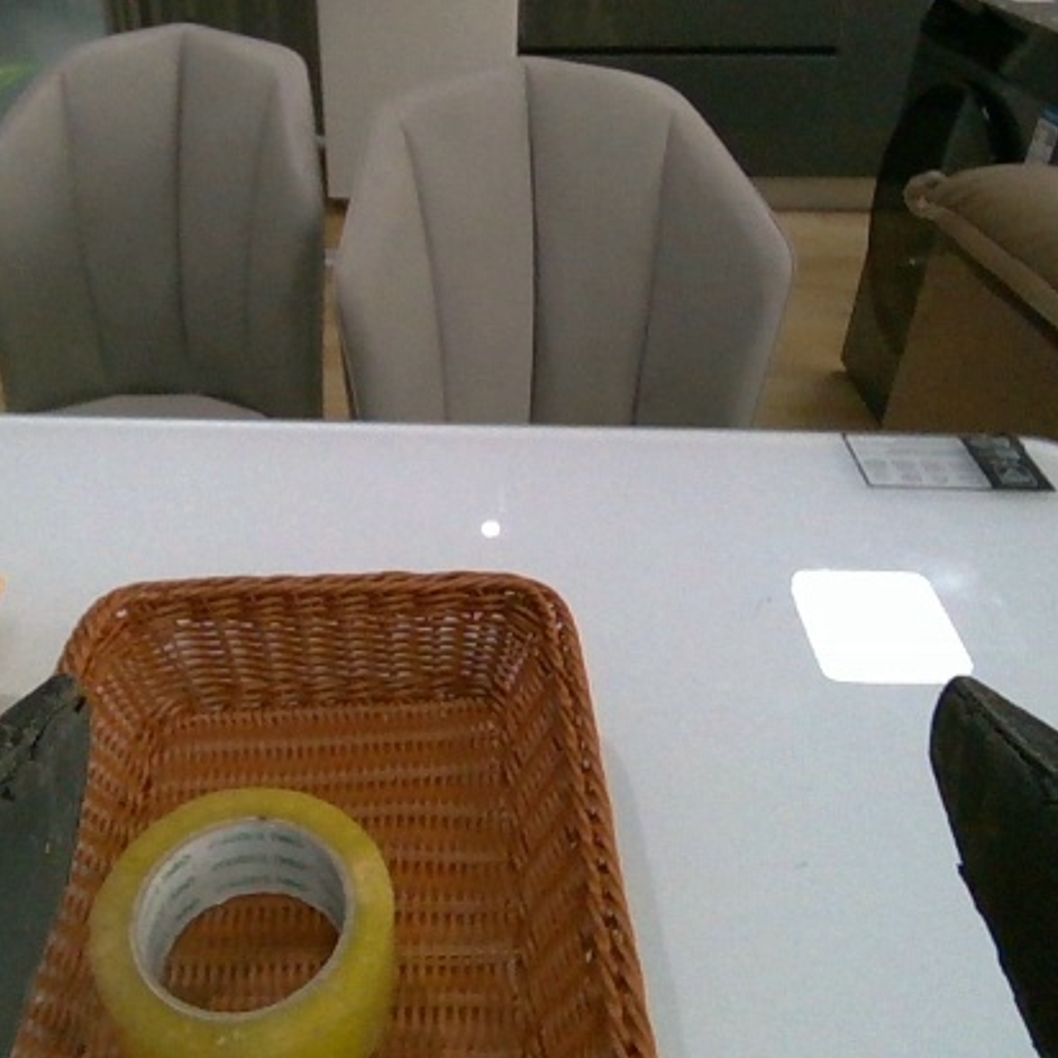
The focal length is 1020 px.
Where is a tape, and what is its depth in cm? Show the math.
Position in the image: (247, 841)
Endpoints: (90, 933), (393, 933)
Apparent span = 393 - 90 = 303 px
Real span ≈ 11.1 cm
Depth = focal length × real span / apparent span = 1020 × 11.1 / 303 = 37.4 cm
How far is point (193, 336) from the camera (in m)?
1.356
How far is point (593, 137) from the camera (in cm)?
103.0
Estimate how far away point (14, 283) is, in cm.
128.8
